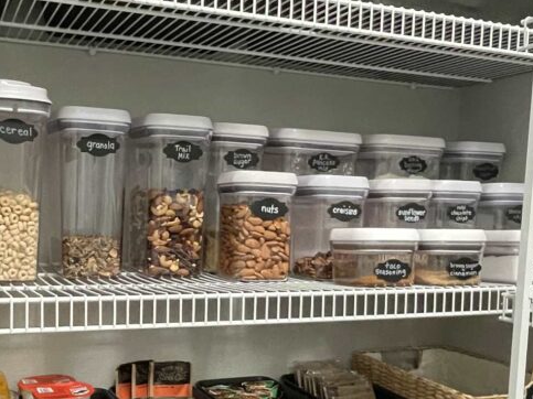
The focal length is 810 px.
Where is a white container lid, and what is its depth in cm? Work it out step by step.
Pixel: (315, 138)
Edges: (270, 135), (360, 141)
Size in pixels = √((360 - 270)² + (141 - 135)²) = 90 px
True size ≈ 13.3 cm
Distance = focal length · true size / size in pixels = 810 · 13.3 / 90 = 119.7 cm
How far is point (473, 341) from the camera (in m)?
1.507
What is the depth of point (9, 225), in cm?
100.5
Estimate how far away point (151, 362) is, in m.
1.302
